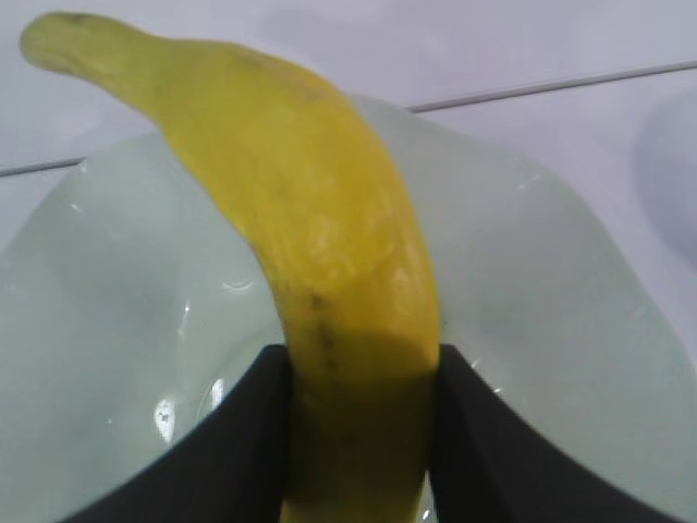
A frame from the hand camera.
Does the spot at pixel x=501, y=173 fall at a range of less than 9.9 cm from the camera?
No
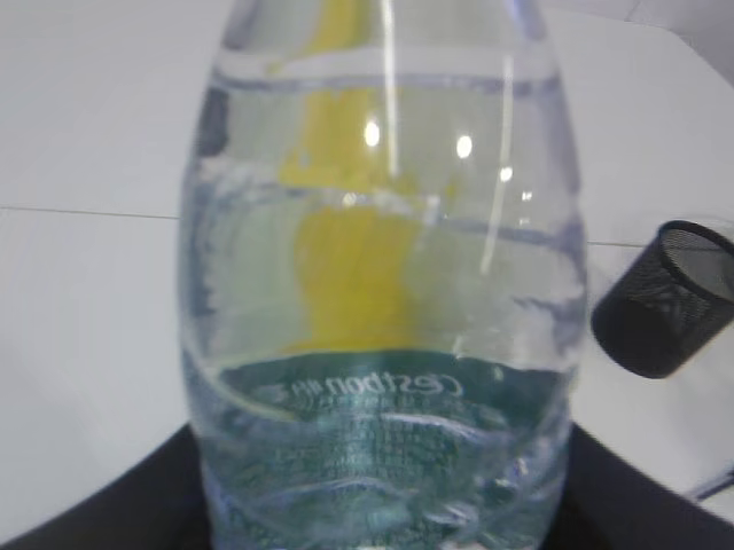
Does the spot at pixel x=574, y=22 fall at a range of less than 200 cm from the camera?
Yes
